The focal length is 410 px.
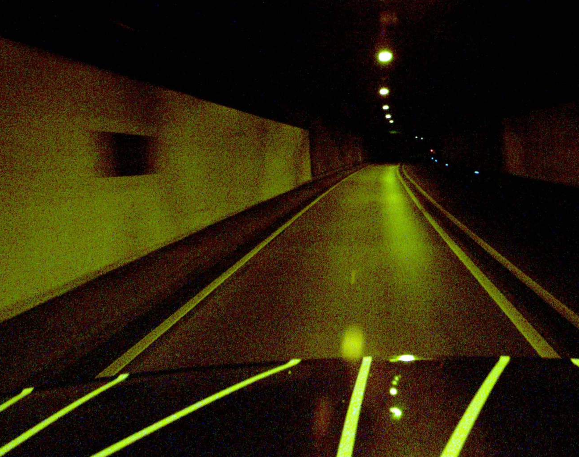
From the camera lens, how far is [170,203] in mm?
7297

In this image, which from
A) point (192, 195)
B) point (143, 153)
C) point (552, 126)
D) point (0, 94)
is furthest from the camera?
point (552, 126)

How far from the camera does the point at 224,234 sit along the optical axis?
341 inches

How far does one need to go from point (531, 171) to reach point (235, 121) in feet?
38.4

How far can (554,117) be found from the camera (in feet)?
38.9

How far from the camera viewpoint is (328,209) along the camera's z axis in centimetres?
1205

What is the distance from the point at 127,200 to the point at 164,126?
5.28ft

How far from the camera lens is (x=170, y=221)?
7.31 meters

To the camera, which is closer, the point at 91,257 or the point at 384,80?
the point at 91,257

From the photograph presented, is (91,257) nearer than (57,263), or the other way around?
(57,263)

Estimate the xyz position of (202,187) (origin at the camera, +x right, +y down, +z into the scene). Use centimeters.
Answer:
(-163, -87, 850)

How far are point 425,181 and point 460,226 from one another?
1180cm

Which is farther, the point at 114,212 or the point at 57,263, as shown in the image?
the point at 114,212

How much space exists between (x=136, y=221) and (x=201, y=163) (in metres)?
2.40

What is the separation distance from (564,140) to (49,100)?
13.2m

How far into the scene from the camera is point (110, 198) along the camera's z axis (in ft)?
19.0

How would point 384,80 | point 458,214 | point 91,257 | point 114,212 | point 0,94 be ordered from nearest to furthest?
point 0,94 → point 91,257 → point 114,212 → point 458,214 → point 384,80

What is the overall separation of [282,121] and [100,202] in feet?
34.1

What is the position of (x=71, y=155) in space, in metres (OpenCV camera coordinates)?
(-2.42, -0.88, 5.13)

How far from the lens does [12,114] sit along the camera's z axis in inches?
173

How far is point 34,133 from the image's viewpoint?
464cm

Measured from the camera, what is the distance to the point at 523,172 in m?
15.4

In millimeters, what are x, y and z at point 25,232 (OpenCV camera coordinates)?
(-2486, -24, 4601)
